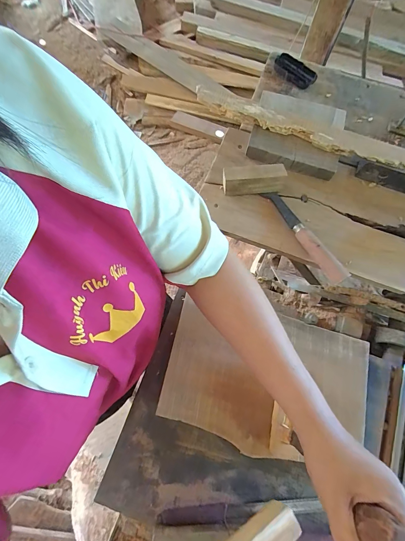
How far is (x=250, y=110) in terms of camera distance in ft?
2.010

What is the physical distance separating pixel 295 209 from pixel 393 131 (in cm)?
34.1

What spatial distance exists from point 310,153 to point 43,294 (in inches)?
23.31

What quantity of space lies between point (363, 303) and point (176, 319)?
15.92 inches

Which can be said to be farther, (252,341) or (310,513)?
(310,513)

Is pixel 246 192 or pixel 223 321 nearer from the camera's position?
pixel 223 321

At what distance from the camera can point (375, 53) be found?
73.12 inches

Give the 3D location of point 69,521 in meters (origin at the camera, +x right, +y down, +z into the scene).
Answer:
(-0.377, 0.708, 0.787)

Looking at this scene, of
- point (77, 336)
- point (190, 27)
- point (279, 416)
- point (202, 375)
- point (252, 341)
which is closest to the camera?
point (77, 336)

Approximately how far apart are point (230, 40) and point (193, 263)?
2263 mm

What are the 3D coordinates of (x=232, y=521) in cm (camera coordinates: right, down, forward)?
(4.8, 40.8, 45.3)

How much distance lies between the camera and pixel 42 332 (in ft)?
0.671

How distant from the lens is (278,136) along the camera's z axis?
0.615m

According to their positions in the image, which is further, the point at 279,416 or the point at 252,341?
the point at 279,416

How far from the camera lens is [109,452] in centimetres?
90.9

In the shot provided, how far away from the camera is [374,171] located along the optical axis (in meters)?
0.591

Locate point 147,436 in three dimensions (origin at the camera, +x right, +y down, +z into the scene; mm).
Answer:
(-98, 296, 496)

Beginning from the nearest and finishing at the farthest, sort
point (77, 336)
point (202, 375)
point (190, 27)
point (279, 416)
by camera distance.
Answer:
point (77, 336) < point (279, 416) < point (202, 375) < point (190, 27)

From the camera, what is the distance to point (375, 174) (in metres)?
0.596

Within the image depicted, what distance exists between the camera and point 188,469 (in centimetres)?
48.5

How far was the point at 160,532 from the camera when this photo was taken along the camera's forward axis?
429mm

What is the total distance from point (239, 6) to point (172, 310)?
251.6cm

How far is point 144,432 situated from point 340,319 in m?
0.468
